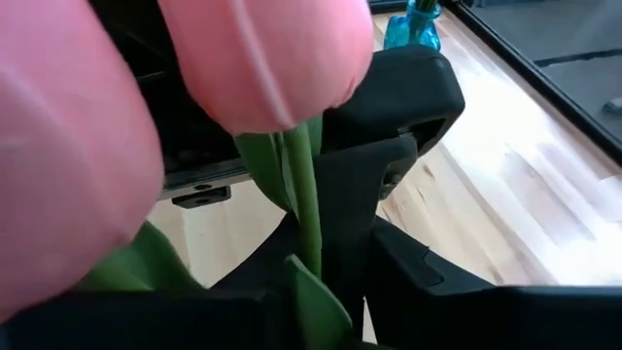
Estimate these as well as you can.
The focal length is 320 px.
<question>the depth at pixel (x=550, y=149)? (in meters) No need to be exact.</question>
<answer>approximately 0.45 m</answer>
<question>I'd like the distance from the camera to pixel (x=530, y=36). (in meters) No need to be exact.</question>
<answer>approximately 2.25 m</answer>
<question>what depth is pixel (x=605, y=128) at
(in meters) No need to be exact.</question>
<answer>approximately 0.46 m</answer>
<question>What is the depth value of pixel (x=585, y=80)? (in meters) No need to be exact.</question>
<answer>approximately 1.99 m</answer>
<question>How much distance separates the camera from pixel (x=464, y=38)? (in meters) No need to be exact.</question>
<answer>approximately 0.61 m</answer>
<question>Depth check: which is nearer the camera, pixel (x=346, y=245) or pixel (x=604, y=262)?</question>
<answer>pixel (x=346, y=245)</answer>
